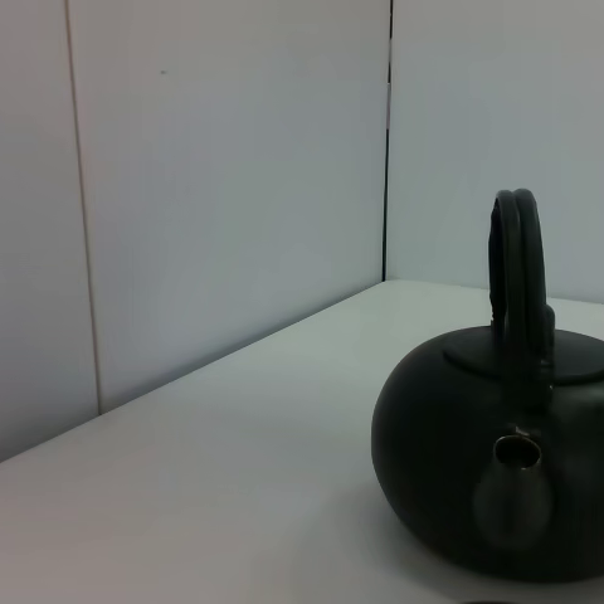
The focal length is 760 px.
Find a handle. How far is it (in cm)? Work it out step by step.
Position in the image: (522, 315)
Endpoints: (515, 192), (526, 374)
Size in the image = sqrt((526 - 515)^2 + (374 - 192)^2) = 182 px
Actual size: about 7.4 cm
Depth = focal length * actual size / size in the image = 760 * 7.4 / 182 = 30.9 cm
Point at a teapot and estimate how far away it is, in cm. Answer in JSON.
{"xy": [480, 483], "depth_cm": 28.8}
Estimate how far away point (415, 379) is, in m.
0.332
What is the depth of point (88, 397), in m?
0.498
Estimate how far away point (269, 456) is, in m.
0.437
